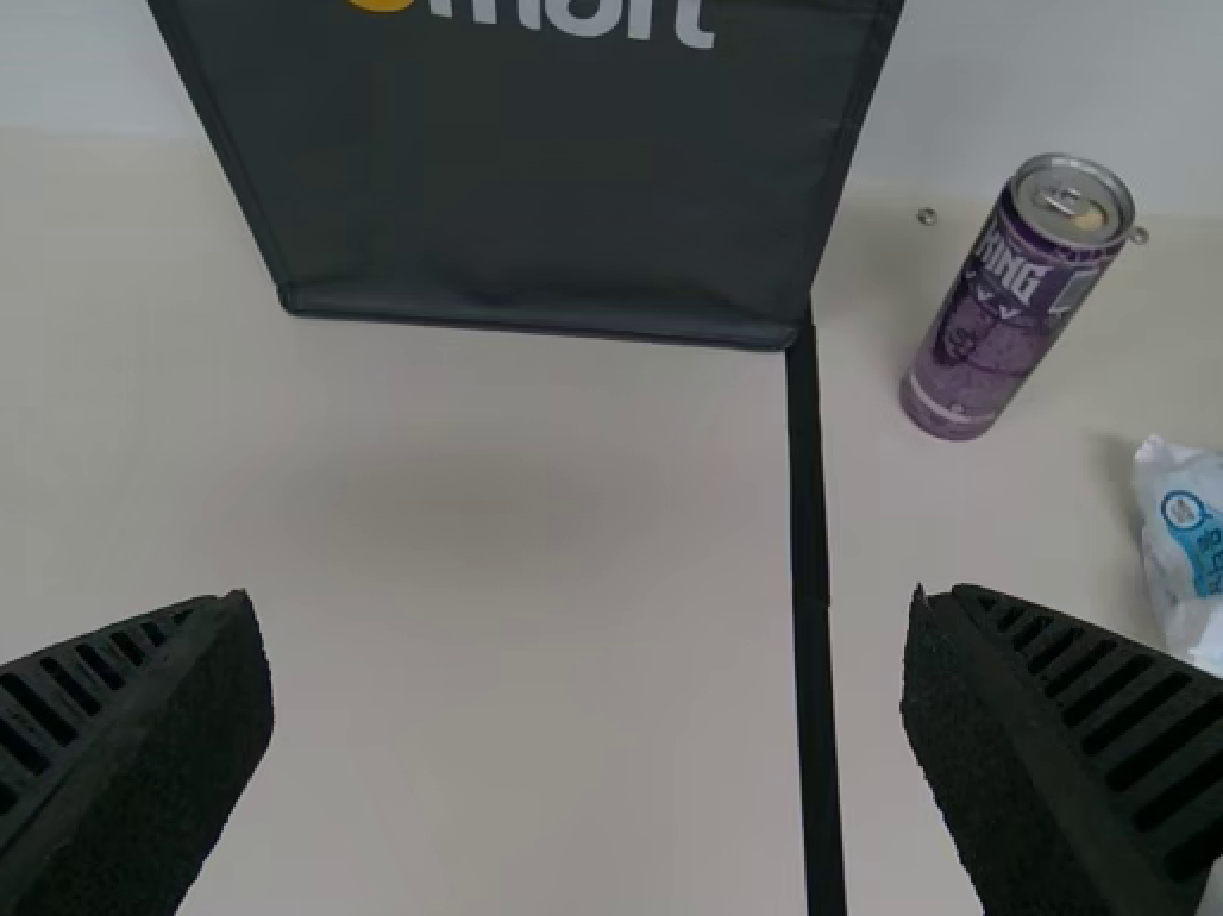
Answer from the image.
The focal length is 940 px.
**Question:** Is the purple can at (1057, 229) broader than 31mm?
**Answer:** Yes

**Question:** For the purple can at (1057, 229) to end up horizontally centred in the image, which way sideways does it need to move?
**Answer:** Left

